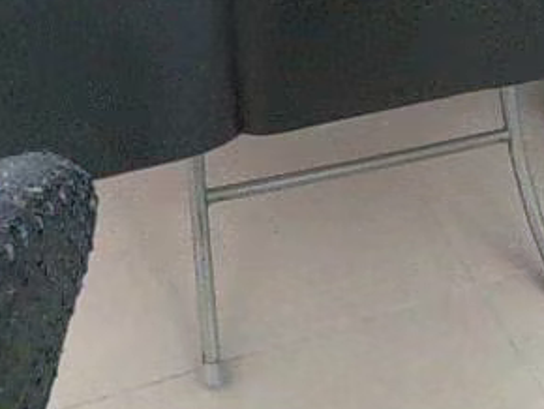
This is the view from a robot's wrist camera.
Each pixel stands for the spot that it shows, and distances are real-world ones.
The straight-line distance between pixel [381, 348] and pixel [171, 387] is 25 centimeters.
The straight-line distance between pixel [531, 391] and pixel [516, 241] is 21 centimeters.
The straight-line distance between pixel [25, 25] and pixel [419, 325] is 79 centimeters.
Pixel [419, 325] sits 95 centimeters from the camera.
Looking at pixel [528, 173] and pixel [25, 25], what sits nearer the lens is pixel [25, 25].
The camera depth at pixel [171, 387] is 90 centimeters.
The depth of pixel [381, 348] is 93 centimeters.
